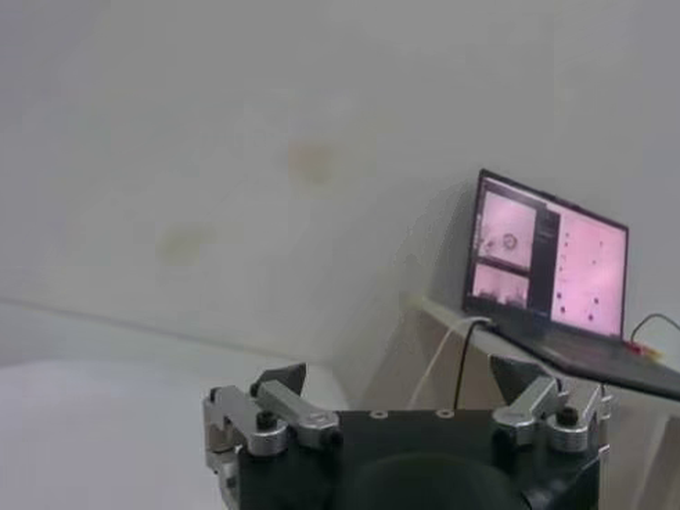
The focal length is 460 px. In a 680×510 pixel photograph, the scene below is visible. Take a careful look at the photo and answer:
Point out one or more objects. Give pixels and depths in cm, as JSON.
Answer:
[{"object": "laptop screen", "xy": [550, 262], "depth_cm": 80.1}]

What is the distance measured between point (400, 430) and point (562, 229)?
0.789m

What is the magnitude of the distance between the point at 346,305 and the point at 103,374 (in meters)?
0.400

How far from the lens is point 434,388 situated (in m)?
0.669

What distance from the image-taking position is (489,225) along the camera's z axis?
775 mm

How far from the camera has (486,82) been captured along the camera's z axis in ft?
2.638

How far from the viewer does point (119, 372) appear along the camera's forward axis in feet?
1.630

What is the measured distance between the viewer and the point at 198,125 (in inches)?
27.76

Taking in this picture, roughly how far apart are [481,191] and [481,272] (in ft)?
0.474

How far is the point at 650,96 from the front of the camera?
889 mm

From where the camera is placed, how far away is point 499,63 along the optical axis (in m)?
0.805

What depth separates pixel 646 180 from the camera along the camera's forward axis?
0.910 m

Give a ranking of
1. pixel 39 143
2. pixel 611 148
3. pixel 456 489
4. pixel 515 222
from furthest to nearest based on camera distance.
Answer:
pixel 611 148
pixel 515 222
pixel 39 143
pixel 456 489

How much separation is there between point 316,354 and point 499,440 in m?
0.656

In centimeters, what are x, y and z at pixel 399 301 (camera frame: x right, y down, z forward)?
(10.8, 8.3, 81.3)

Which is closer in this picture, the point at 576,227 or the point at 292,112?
the point at 292,112

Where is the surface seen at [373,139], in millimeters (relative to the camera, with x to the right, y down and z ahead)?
(57, -194, 769)

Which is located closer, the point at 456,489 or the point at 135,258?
the point at 456,489
